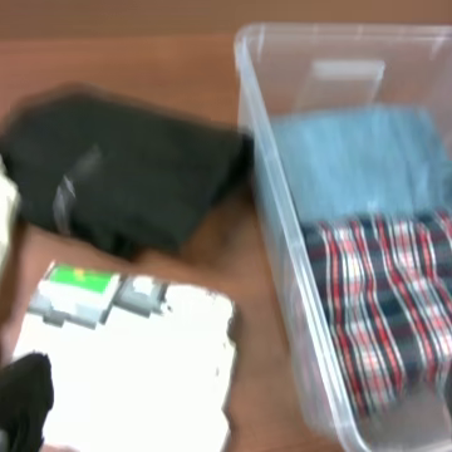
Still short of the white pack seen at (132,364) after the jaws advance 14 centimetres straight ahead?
yes
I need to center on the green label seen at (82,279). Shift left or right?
left
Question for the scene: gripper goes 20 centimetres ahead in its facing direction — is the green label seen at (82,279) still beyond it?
yes
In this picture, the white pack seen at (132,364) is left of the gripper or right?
left
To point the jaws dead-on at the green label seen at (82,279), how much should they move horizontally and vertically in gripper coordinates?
left: 17.2 centimetres, down: 15.6 centimetres
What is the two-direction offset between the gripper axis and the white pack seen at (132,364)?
left: 10.2 centimetres, down: 18.6 centimetres
